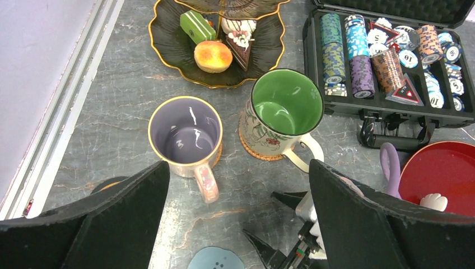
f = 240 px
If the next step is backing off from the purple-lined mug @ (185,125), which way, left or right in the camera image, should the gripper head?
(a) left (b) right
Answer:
b
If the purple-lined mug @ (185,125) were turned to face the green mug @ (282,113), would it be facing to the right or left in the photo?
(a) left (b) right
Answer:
b
